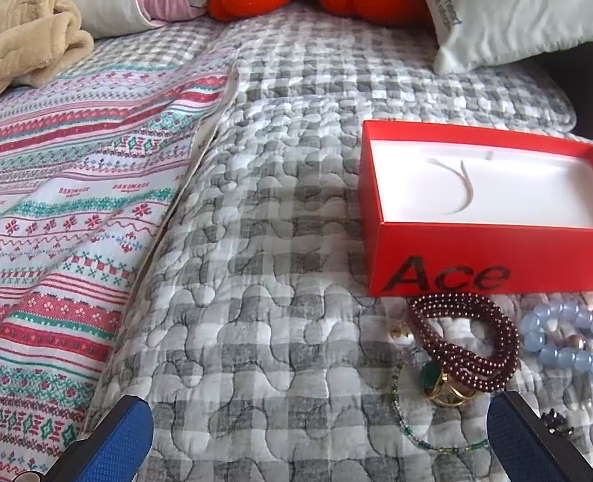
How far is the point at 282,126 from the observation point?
341 millimetres

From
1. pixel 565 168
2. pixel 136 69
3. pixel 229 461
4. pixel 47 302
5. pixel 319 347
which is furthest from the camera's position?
pixel 136 69

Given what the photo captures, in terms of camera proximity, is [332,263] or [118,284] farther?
[118,284]

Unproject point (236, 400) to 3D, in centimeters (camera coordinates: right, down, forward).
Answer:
(-3.0, 7.6, 17.6)

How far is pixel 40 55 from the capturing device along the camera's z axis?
1.629 feet

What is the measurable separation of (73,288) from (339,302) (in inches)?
8.42

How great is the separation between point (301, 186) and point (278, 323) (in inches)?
4.35

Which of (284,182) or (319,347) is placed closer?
(319,347)

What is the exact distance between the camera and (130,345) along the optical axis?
213mm

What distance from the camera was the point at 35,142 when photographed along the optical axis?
18.44 inches

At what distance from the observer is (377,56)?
18.91 inches

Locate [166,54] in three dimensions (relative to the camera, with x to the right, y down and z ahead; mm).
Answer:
(-234, -336, 617)

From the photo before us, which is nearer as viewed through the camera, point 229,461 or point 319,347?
point 229,461

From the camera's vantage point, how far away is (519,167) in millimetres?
231

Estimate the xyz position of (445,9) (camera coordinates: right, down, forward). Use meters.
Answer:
(0.179, -0.295, 0.404)

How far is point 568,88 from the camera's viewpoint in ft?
1.35

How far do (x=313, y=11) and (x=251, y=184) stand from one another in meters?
0.56

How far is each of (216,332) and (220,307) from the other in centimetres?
1.5

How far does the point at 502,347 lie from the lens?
0.604ft

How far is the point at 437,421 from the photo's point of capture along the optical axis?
0.530 ft

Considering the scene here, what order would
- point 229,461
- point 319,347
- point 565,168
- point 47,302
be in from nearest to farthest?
1. point 229,461
2. point 319,347
3. point 565,168
4. point 47,302

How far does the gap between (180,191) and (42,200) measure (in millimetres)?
177

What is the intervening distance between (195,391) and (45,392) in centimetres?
14.2
